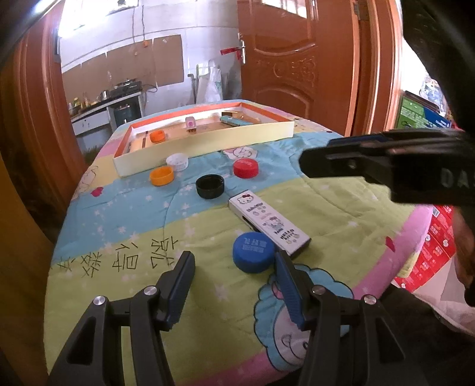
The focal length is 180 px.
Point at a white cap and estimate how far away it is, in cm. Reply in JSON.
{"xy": [177, 162], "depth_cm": 22.6}
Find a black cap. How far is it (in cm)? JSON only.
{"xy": [210, 186], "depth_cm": 19.5}
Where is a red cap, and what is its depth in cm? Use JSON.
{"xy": [245, 168], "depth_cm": 20.5}
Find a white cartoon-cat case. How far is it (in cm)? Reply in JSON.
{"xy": [267, 223], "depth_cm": 14.2}
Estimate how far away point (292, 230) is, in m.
0.14
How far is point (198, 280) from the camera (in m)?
0.12
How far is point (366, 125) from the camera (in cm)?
48.5
